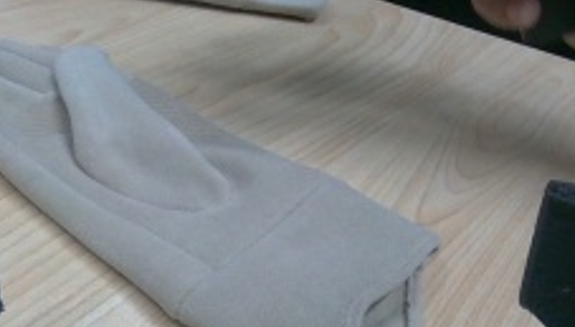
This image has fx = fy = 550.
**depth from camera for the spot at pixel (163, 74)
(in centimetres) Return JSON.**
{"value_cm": 28.5}

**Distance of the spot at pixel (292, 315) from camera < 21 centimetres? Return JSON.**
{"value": true}

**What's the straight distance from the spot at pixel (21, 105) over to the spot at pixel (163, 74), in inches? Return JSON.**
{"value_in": 3.2}

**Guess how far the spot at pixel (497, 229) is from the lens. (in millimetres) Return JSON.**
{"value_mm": 224}

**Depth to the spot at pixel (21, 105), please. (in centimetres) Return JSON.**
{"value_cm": 22.6}

